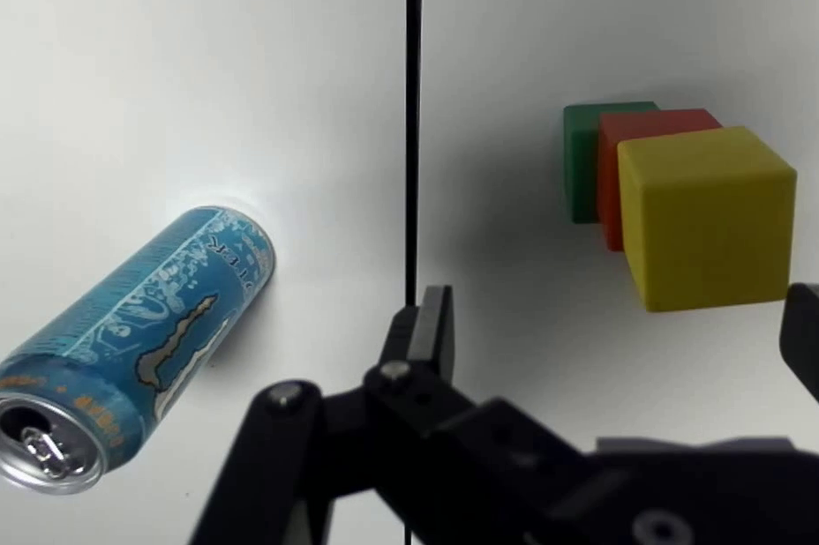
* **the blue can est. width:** 6.3 centimeters
